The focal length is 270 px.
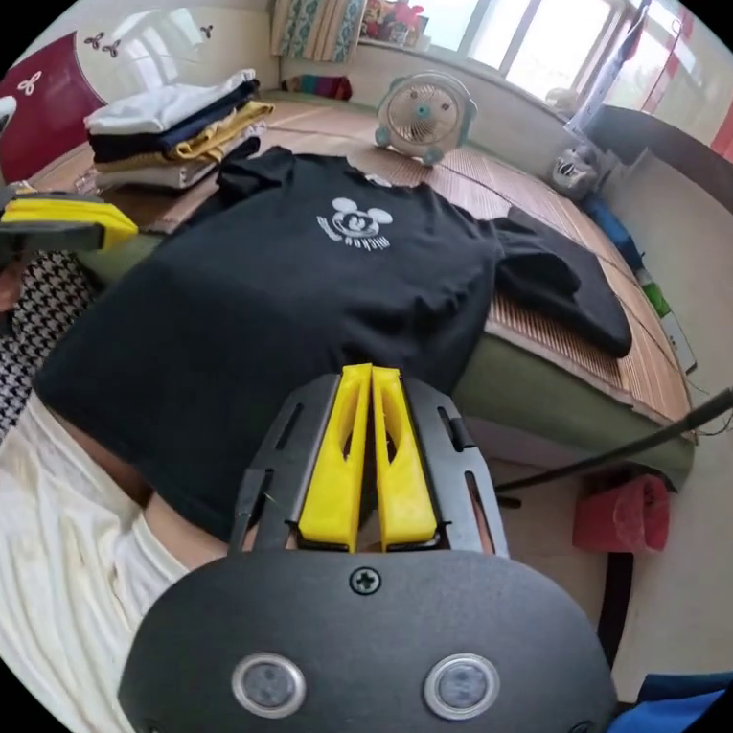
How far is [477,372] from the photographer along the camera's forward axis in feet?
1.382

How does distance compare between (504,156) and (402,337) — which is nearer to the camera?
(402,337)

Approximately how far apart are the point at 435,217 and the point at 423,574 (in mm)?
658

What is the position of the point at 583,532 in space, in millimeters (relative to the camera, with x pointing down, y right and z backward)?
(679, 899, -752)

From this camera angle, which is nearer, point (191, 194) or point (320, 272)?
point (320, 272)

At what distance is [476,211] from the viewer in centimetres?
64.8

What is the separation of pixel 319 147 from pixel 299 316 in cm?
76.4

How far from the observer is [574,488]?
906 millimetres

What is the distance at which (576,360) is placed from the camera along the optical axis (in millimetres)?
426

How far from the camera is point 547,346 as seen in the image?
423 mm

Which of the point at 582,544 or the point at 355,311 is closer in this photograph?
the point at 355,311

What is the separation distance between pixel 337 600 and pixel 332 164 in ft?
2.638

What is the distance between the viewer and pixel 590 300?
0.476 metres

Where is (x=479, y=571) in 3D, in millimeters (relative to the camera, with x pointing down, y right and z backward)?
(43, 24, -43)

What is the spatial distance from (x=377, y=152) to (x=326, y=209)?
0.495m

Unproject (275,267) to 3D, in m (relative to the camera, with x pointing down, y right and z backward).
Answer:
(-0.143, -0.132, -0.364)

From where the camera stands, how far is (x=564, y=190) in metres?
1.229

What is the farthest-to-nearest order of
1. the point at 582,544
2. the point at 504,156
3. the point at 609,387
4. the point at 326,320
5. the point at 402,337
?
the point at 504,156 → the point at 582,544 → the point at 609,387 → the point at 402,337 → the point at 326,320

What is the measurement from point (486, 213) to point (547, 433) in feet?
2.003

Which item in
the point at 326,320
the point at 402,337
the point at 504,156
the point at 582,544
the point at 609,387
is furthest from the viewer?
the point at 504,156

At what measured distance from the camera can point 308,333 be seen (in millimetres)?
284

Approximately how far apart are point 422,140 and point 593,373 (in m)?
0.889

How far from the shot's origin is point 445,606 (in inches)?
1.51
